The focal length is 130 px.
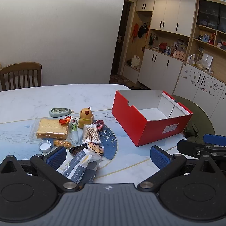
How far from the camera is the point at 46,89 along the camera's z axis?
2.063 feet

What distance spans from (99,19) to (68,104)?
3.625 feet

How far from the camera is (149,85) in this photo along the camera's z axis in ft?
8.459

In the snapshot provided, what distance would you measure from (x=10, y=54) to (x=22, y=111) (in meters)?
0.907

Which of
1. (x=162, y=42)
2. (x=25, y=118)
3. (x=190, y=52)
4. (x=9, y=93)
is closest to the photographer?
(x=25, y=118)

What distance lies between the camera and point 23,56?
0.948 metres

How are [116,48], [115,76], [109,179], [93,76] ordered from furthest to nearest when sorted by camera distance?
[115,76]
[116,48]
[93,76]
[109,179]

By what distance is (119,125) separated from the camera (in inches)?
19.52

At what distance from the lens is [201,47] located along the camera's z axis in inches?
65.43

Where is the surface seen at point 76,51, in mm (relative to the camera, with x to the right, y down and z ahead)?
(-380, -641, 1209)

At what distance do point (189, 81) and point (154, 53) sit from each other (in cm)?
94.1

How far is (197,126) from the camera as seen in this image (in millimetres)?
655

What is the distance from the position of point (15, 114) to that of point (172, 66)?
2.280m

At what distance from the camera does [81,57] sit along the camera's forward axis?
1278 millimetres

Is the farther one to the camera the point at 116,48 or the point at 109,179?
the point at 116,48

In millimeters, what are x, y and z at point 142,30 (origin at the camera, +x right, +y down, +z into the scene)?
(727, -1990, 2648)

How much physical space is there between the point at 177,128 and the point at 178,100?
42.1 centimetres

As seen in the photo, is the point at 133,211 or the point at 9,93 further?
the point at 9,93

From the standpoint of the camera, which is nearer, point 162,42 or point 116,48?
point 162,42

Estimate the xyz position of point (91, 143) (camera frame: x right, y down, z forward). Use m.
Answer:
(-0.061, 0.084, 0.353)

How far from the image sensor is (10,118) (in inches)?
15.49

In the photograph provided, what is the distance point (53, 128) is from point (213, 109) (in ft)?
6.465

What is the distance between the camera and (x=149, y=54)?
2410 millimetres
